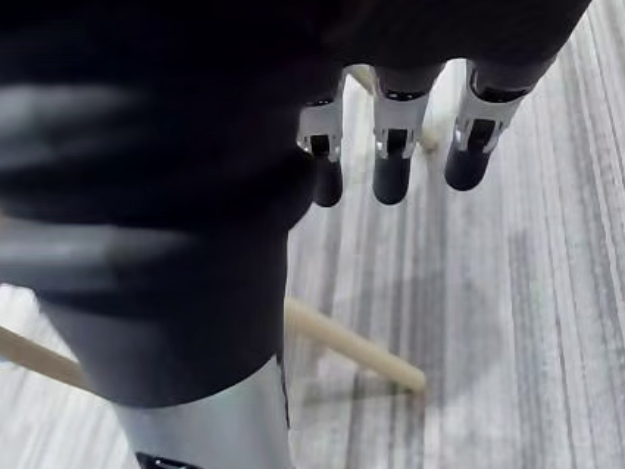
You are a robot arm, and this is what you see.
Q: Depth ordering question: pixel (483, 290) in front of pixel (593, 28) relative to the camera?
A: Yes
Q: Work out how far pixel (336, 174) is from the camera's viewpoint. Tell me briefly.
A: Depth: 0.155 metres.
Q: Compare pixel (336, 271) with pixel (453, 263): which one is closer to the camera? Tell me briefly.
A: Closer: pixel (453, 263)
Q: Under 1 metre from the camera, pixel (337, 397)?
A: Yes
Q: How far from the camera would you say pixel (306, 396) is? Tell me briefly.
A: 0.574 metres, roughly.
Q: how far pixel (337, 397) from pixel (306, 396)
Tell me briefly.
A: About 0.059 metres.
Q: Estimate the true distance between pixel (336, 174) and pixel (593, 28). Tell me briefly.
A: About 0.537 metres.
